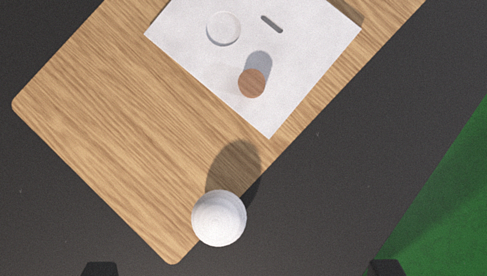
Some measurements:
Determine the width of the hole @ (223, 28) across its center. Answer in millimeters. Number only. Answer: 39
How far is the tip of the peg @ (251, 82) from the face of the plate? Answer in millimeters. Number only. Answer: 17
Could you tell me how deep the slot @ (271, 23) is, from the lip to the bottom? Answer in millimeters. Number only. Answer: 7
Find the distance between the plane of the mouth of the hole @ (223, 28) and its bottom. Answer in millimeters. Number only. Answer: 3
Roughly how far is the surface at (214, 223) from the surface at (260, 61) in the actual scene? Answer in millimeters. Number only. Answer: 176
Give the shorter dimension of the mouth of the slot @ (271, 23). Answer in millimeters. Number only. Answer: 7
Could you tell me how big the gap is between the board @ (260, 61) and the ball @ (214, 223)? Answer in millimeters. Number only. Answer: 69
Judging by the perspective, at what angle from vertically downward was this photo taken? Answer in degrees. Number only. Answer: 4
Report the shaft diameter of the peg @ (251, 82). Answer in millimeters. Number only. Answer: 28
